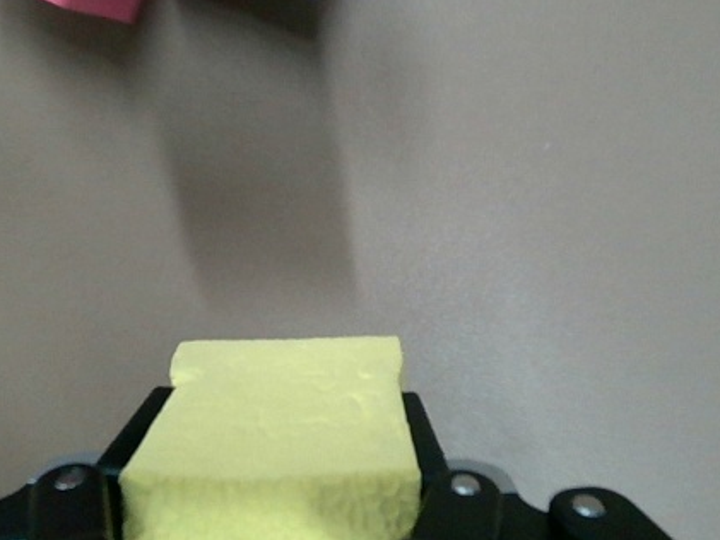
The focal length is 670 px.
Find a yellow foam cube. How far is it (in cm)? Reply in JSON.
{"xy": [271, 486], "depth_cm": 12.4}
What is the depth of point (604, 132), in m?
0.255
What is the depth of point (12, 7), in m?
0.260
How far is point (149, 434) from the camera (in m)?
0.138
